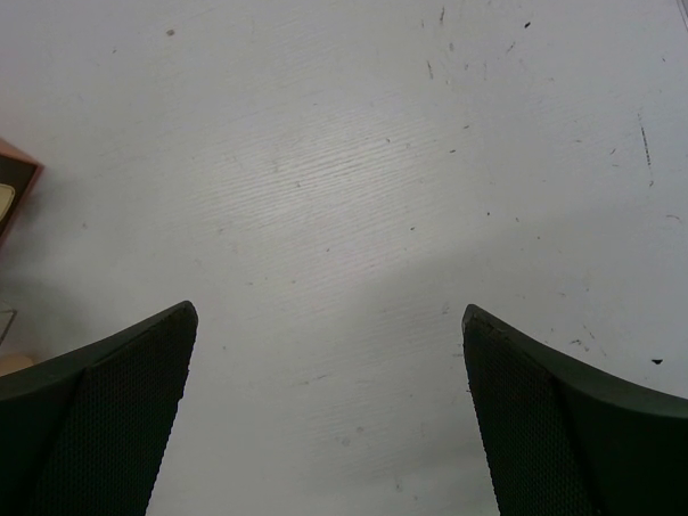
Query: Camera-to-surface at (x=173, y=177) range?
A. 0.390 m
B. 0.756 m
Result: A
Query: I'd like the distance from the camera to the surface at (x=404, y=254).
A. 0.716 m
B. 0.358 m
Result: B
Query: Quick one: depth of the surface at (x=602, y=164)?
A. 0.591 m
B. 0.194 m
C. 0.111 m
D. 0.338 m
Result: D
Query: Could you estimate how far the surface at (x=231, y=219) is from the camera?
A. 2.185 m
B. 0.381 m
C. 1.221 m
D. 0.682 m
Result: B
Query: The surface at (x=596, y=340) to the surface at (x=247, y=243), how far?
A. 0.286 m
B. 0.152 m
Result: A
